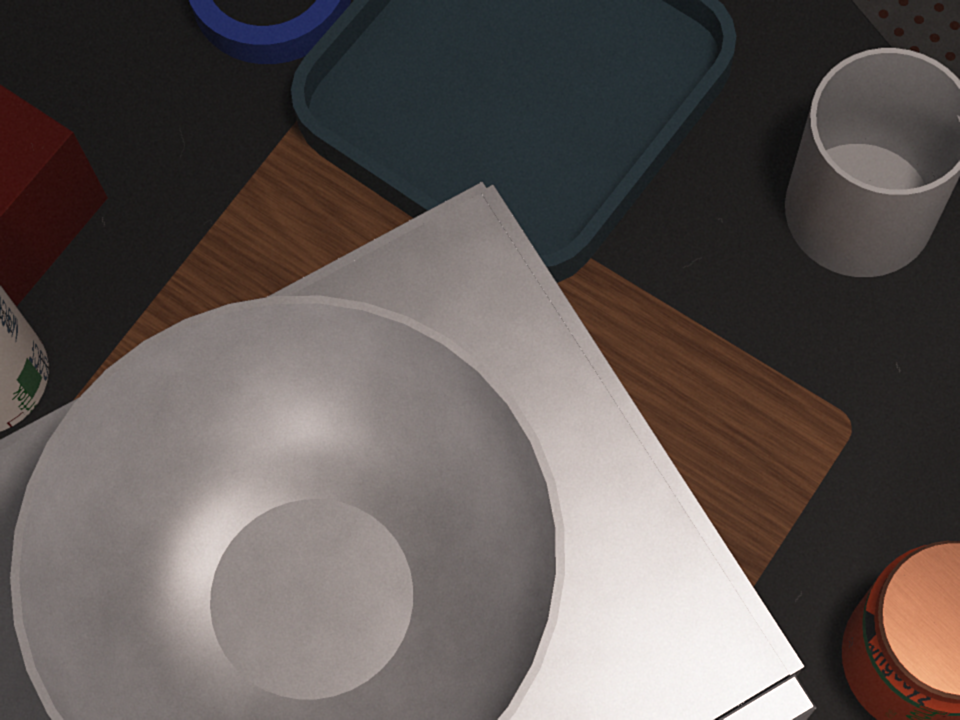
- What distance separates the tray at pixel (515, 104) from the camera? (Unit: cm)
= 111.4
- Depth of the bowl at pixel (289, 528) from the viewer? (Unit: cm)
= 67.3
- What is the distance between the bowl at pixel (289, 528) and the spot at pixel (248, 43), measured point to point? (Unit: cm)
= 51.5
- Say the depth of the spot at pixel (0, 89). (Unit: cm)
= 103.4
